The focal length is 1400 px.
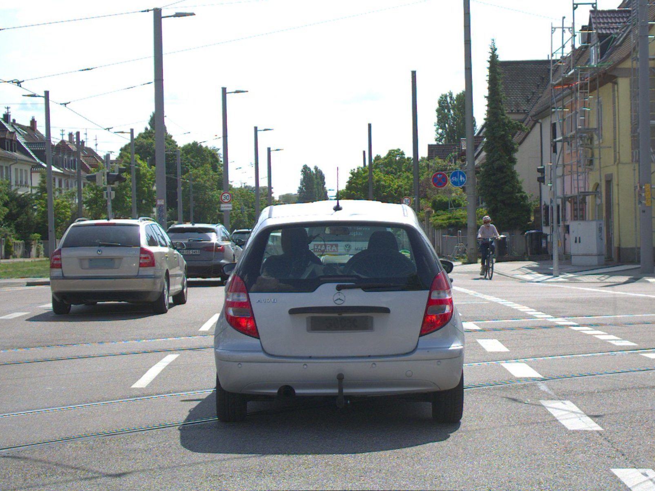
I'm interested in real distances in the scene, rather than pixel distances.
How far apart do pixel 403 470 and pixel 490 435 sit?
128cm

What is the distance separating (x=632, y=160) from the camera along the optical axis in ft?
146

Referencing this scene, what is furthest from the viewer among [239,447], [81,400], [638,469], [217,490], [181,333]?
[181,333]

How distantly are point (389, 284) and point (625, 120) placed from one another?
3788 cm

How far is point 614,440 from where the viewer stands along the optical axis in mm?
9309

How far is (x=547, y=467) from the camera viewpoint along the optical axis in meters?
8.46

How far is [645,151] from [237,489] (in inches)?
1505

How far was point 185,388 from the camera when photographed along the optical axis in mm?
12223

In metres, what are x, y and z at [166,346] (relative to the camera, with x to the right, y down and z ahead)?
(-1.88, 1.18, 16.41)

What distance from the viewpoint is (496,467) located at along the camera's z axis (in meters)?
8.71

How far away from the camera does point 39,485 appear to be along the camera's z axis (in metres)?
7.83

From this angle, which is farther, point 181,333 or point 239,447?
point 181,333

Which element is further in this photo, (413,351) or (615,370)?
(615,370)

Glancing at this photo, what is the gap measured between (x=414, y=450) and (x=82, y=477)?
7.00 feet

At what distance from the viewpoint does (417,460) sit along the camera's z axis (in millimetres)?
8678

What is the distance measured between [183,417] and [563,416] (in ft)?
9.34

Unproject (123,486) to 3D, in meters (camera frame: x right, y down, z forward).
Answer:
(-1.13, 1.32, 7.77)

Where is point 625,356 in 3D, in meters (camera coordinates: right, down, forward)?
(3.18, 1.17, 14.94)

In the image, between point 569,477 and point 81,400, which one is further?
point 81,400

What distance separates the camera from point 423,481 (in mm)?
8049

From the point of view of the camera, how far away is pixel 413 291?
9.11 meters

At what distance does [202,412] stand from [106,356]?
4785mm

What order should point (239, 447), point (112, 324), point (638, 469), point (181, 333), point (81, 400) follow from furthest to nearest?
point (112, 324) → point (181, 333) → point (81, 400) → point (239, 447) → point (638, 469)
